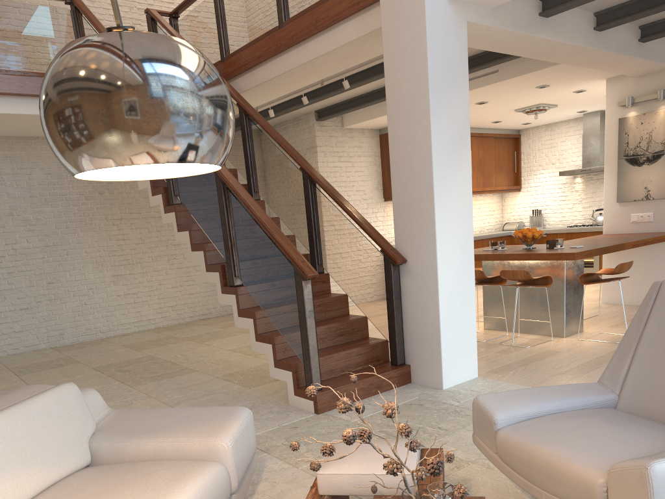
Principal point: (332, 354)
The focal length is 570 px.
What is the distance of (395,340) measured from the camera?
4723mm

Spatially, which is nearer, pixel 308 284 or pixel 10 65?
pixel 308 284

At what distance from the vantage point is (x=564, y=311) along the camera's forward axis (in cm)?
584

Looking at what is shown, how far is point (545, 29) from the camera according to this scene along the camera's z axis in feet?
15.7

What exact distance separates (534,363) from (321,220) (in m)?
2.33

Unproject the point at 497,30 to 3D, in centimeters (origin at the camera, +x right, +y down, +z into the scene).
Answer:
(130, -257, 447)

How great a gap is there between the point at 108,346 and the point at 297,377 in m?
4.44

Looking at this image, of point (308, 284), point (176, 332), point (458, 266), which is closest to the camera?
point (308, 284)

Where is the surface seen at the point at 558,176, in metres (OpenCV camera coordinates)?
(4.23, -3.34, 10.58)

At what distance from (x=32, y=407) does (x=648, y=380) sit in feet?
8.91

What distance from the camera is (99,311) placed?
8.45 meters

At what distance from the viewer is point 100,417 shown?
2.89 meters

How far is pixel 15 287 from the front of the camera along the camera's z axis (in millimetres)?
7731

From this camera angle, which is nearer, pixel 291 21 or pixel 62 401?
pixel 62 401

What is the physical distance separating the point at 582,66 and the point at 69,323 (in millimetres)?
7300

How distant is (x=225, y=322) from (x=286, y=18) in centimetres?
462

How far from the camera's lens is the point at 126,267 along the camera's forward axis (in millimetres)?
8619

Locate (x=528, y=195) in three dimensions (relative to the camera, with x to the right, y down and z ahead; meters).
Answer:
(3.85, -3.14, 11.14)

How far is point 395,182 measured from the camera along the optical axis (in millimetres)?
4477

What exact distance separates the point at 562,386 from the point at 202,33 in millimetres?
6214

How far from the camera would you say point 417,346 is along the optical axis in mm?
4674

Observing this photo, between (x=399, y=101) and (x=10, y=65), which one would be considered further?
(x=10, y=65)

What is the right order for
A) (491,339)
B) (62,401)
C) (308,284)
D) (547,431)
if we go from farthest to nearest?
(491,339) → (308,284) → (62,401) → (547,431)
